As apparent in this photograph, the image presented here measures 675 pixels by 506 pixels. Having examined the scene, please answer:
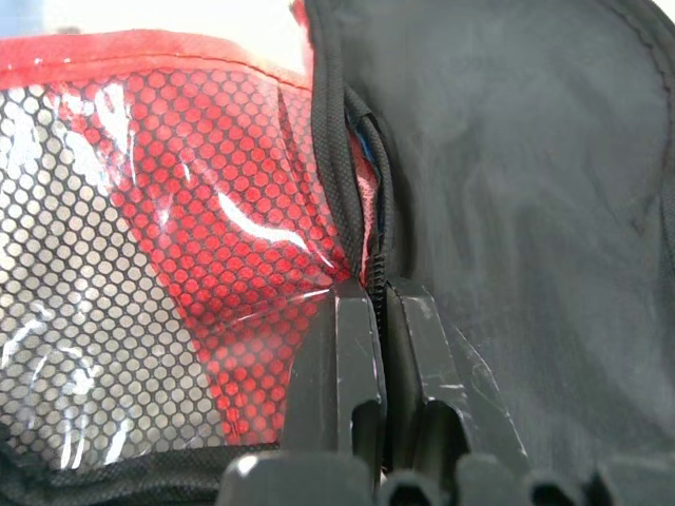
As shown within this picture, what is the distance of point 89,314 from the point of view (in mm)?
106

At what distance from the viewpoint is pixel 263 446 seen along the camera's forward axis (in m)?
0.098

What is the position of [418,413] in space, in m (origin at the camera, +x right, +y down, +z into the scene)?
(0.012, 0.025, 0.064)

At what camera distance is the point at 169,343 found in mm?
107

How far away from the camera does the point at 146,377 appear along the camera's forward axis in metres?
0.105

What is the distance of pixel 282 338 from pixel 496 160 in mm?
89

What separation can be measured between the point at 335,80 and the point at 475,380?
0.292 ft

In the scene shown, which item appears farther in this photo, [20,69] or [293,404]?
[20,69]

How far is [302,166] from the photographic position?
0.372ft

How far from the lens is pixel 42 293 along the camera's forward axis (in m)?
0.104

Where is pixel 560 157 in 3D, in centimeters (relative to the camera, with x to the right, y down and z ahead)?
(7.6, -3.3, 14.0)

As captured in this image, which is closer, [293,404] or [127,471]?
[293,404]

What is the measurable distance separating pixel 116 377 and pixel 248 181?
61mm

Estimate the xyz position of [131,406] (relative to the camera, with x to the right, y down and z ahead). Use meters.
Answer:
(-0.052, 0.038, 0.104)

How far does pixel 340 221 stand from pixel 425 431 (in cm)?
5.7

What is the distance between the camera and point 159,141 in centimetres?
11.0

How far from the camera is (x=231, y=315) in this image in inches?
4.33

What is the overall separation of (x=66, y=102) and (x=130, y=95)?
15mm

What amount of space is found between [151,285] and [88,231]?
22 mm

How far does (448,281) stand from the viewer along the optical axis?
0.382 feet

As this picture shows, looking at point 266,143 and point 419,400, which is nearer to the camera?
point 419,400
